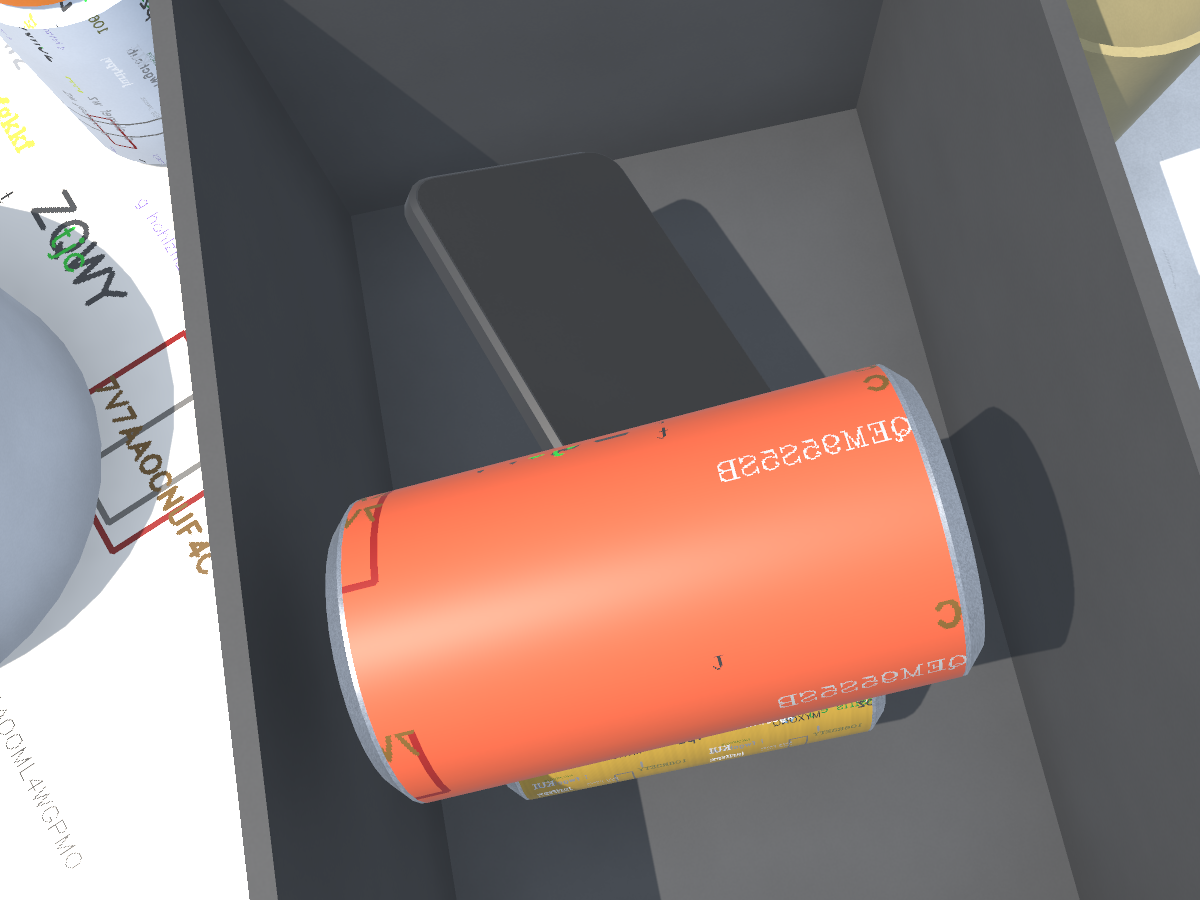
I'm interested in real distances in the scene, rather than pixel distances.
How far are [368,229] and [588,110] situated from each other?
9.5 cm

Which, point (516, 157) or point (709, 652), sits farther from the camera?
point (516, 157)

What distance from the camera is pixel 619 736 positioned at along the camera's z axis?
237 millimetres

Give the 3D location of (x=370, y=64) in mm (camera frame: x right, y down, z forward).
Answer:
(-68, -115, 363)

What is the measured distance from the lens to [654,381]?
32.6 centimetres

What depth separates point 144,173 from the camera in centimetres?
46.3

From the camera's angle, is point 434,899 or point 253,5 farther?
point 434,899

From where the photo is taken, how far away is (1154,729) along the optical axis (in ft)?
0.938

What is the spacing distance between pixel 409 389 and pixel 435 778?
212 mm

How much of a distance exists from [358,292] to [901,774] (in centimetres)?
24.5

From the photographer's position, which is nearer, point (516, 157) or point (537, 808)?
point (537, 808)

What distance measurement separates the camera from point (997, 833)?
0.379 m

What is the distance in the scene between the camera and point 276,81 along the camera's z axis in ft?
1.186

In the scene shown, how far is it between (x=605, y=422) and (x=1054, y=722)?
0.548 ft

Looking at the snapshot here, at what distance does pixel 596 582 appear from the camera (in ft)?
0.742

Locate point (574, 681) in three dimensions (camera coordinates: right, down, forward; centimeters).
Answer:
(-0.5, 4.3, 22.8)

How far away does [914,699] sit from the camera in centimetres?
39.1
